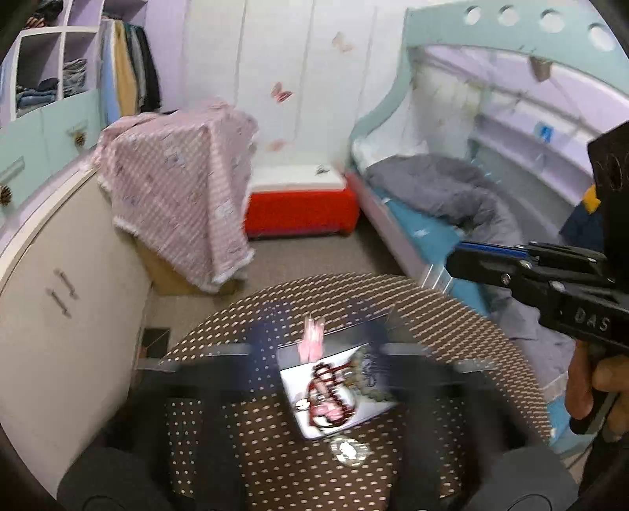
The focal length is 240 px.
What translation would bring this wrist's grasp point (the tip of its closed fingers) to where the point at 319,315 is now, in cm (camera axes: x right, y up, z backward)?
(0.5, -6.2, -18.5)

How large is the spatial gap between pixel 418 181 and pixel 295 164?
804mm

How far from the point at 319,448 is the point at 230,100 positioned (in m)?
1.561

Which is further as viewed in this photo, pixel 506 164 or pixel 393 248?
pixel 506 164

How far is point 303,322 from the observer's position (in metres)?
0.304

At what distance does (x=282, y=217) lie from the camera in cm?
140.0

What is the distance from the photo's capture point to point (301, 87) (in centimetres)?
125.9

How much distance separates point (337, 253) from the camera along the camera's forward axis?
1.493 m

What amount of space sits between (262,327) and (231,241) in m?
0.624

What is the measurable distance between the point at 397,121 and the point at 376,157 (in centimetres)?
35.8

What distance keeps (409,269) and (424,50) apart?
146.5 cm

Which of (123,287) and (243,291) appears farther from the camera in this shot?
(243,291)

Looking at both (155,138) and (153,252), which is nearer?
(155,138)

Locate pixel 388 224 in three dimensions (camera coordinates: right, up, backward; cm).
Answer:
(36.4, 9.4, -117.6)

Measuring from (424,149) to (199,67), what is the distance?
1668 mm

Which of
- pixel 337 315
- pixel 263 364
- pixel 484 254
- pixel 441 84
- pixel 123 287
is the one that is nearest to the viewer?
pixel 484 254

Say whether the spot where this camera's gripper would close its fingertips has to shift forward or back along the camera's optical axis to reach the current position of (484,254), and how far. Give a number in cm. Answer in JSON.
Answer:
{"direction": "back", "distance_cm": 1.8}

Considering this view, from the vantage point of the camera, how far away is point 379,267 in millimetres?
1428

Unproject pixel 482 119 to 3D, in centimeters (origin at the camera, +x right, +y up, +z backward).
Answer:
(141.1, 105.4, -150.5)

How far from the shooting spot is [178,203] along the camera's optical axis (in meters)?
0.785

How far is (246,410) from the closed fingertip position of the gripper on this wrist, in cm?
17.5

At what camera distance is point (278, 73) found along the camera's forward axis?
1.172m

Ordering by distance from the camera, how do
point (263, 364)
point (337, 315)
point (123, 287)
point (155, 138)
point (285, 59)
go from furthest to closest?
point (285, 59)
point (123, 287)
point (155, 138)
point (337, 315)
point (263, 364)

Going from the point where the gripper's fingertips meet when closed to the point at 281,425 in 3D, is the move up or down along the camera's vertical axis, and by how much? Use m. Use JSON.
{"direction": "down", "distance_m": 0.152}

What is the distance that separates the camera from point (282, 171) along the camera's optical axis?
1477 millimetres

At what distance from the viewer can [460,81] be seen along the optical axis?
1.334 metres

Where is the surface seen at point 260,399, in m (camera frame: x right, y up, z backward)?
(-0.060, -0.167, -0.217)
